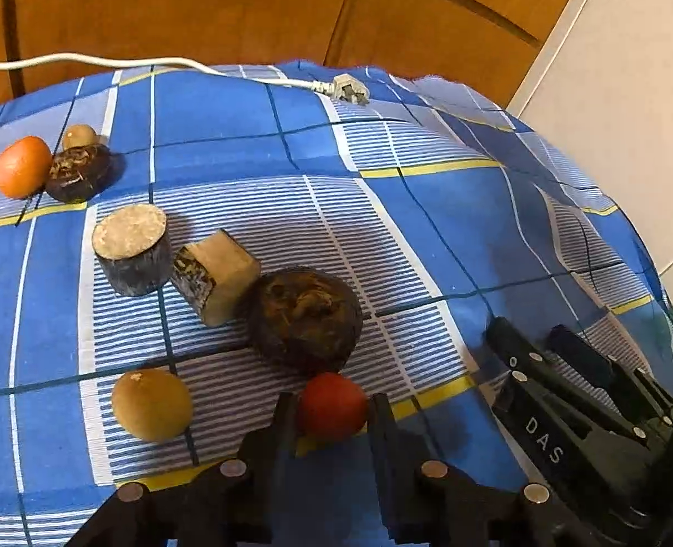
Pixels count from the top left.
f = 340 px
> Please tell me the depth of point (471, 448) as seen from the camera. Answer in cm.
13.1
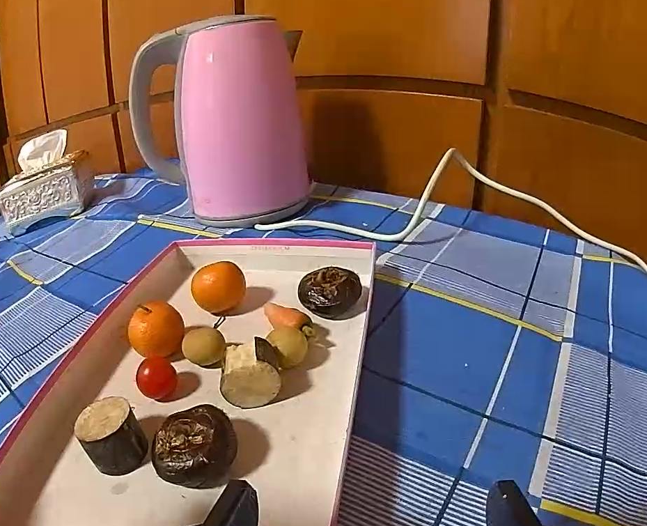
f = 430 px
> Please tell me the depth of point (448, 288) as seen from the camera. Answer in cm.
35.3
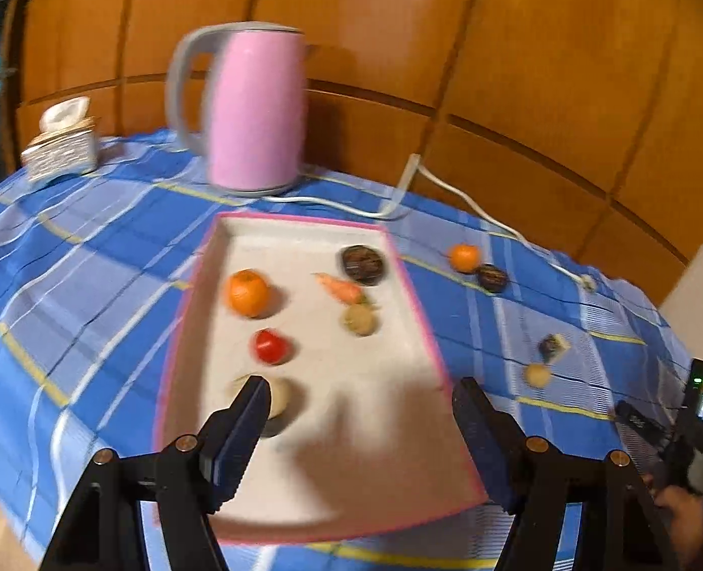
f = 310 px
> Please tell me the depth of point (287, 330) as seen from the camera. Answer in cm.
25.0
